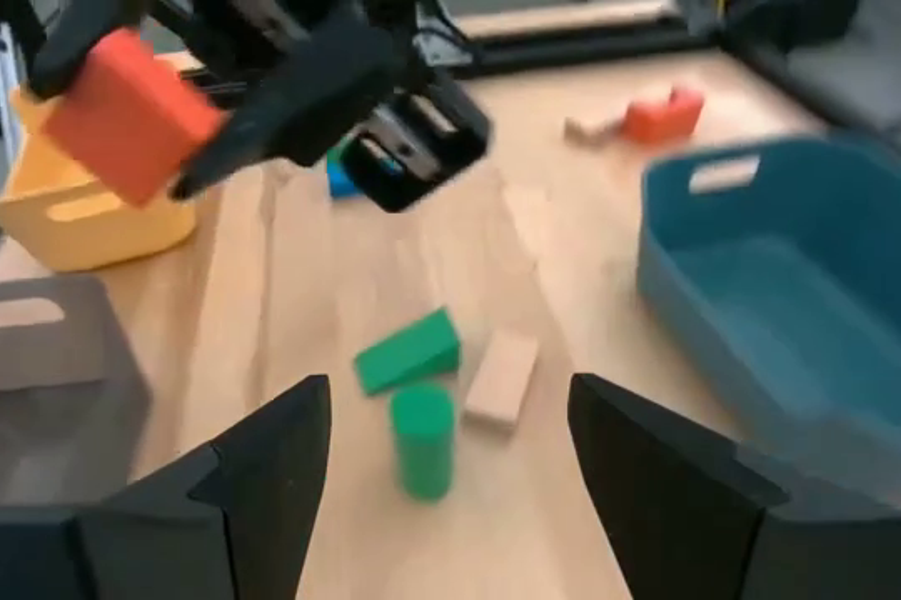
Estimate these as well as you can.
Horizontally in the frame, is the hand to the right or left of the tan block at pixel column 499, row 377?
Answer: left
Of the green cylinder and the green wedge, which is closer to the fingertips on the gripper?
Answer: green cylinder
